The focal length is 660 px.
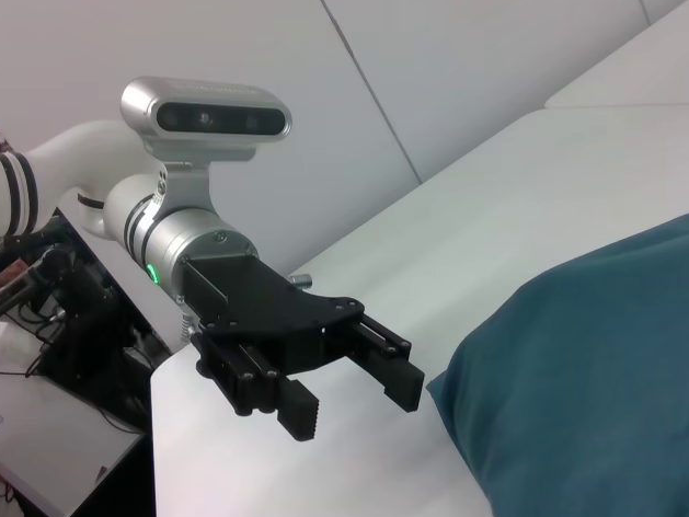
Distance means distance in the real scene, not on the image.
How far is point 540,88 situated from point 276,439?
2.030 ft

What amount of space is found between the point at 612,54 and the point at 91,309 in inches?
54.75

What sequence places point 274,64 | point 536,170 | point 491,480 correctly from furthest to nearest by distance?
1. point 274,64
2. point 536,170
3. point 491,480

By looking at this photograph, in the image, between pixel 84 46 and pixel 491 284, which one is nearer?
pixel 491 284

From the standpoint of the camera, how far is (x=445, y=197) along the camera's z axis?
0.764 m

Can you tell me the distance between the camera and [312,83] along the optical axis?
83.1 cm

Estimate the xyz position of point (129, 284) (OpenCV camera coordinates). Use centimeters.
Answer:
(-26.5, 3.2, 82.6)

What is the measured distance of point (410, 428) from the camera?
1.425 ft

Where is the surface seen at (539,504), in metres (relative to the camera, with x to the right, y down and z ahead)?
(0.085, 0.107, 0.289)

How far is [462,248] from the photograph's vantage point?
0.621 meters

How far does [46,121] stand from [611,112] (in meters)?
0.622

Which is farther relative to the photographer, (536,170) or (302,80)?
(302,80)

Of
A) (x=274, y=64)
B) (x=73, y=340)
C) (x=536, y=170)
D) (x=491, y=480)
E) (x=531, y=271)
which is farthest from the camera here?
(x=73, y=340)

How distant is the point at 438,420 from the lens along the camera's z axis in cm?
42.7

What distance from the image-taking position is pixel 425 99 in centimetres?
86.7

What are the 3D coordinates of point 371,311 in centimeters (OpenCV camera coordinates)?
(2.5, 4.9, 61.4)

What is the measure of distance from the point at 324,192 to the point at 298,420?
1.943 feet

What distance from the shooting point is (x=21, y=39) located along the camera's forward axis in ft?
2.416

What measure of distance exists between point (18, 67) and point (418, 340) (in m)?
0.545

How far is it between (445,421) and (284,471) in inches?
5.51

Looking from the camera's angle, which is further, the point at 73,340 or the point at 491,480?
the point at 73,340

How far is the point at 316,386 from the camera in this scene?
556 millimetres

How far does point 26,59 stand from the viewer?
2.433 ft
